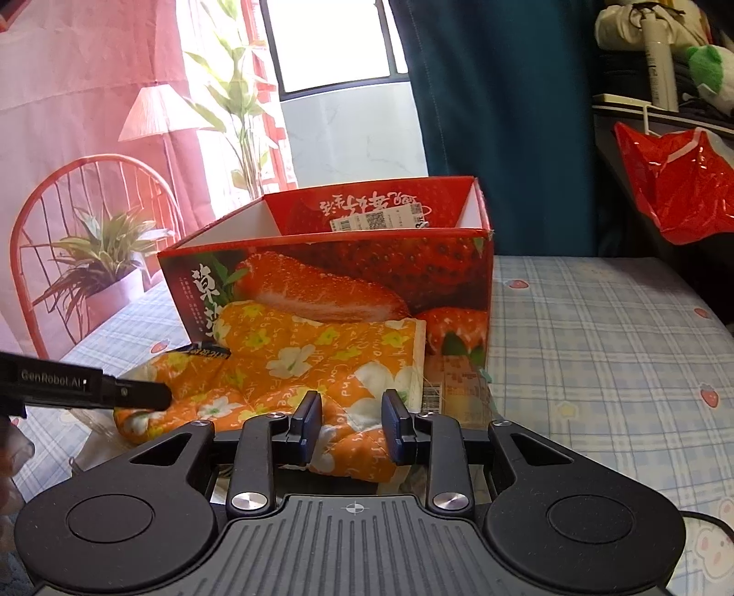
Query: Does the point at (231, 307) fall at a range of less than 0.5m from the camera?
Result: Yep
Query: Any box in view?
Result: Yep
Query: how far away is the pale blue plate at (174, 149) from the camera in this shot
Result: No pale blue plate in this image
